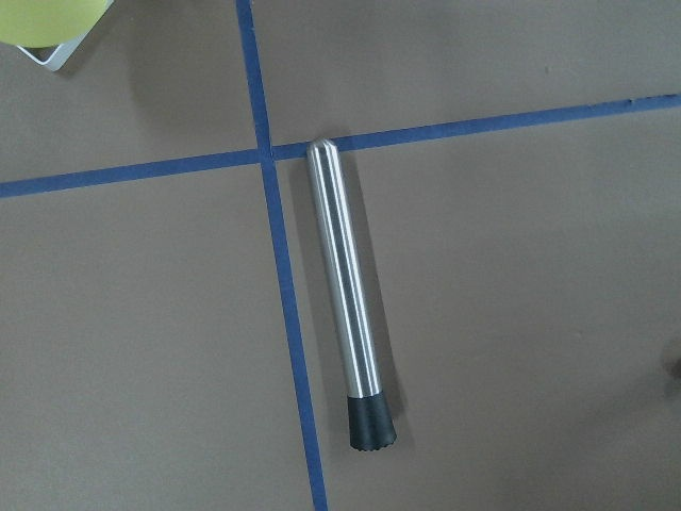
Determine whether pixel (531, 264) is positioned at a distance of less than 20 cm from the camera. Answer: no
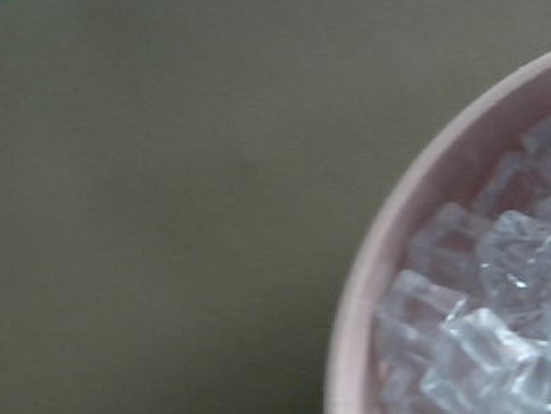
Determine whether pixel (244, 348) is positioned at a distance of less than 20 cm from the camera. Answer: no
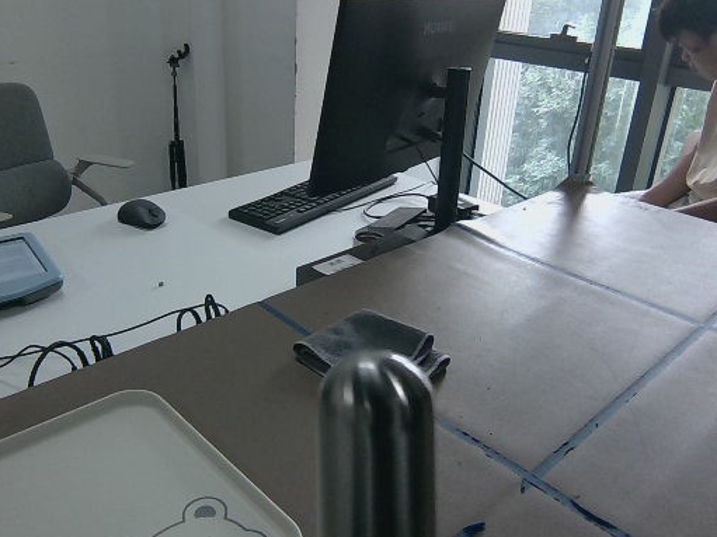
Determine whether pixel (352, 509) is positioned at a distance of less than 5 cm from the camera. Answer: no
